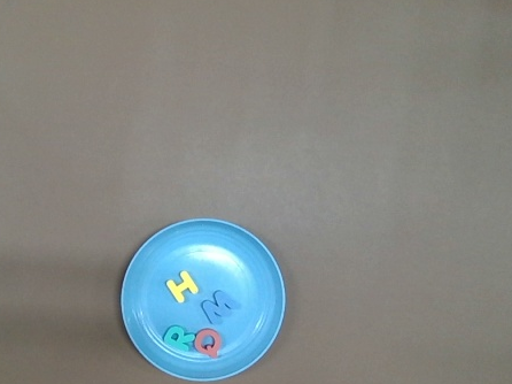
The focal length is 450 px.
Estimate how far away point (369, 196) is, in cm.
55.9
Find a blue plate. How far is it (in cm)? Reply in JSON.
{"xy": [203, 297], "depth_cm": 55.0}
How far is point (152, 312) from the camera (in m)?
0.549
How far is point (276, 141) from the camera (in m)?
0.553
